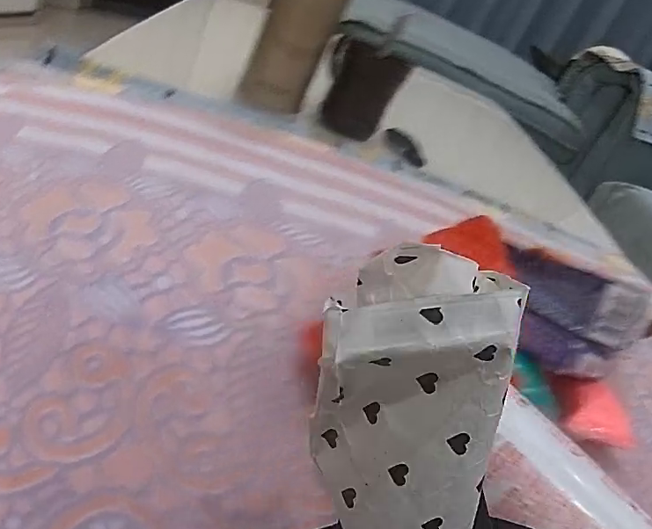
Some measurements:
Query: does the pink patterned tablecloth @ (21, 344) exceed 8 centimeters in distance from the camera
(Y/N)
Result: Y
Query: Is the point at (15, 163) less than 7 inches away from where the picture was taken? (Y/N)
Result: N
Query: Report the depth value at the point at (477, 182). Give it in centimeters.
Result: The depth is 59.6 centimeters.
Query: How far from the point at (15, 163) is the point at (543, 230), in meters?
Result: I get 0.502 meters.
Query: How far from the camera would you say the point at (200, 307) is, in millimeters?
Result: Its depth is about 260 millimeters.
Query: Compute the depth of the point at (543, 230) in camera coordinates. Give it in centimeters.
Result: Estimated at 55.6 centimeters.
